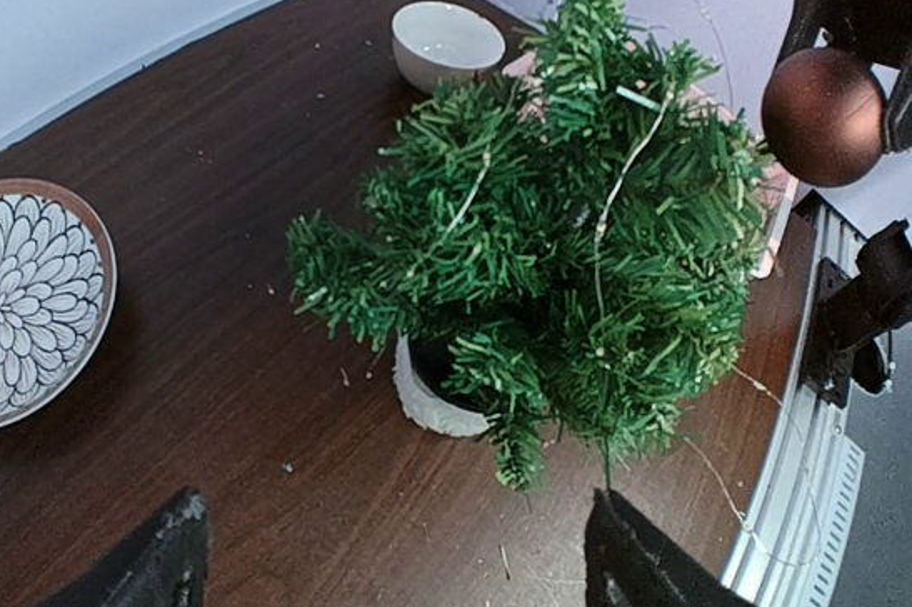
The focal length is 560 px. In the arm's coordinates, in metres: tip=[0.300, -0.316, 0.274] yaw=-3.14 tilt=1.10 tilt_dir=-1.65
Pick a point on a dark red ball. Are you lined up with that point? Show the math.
Dark red ball: at (824, 99)
Where the gripper would land if lowered vertically: (329, 585)
Offset right in the picture ~ 0.125 m
Offset up in the picture ~ 0.102 m
Picture right, in the arm's axes = (cos(yaw), sin(yaw)) = (cos(-3.14), sin(-3.14)) = (-1.000, -0.002)
Picture up, in the arm's axes = (-sin(yaw), cos(yaw)) = (0.002, -1.000)
Move = offset right * picture right + offset up * picture up = 0.125 * (-1.000, -0.002) + 0.102 * (0.002, -1.000) = (-0.125, -0.102) m
Target = tip + move = (0.300, -0.316) + (-0.125, -0.102) = (0.175, -0.418) m
Distance to move = sqrt((-0.125)**2 + (-0.102)**2) = 0.161 m
Lined up (within 0.02 m)? 0.161 >= 0.02, so no
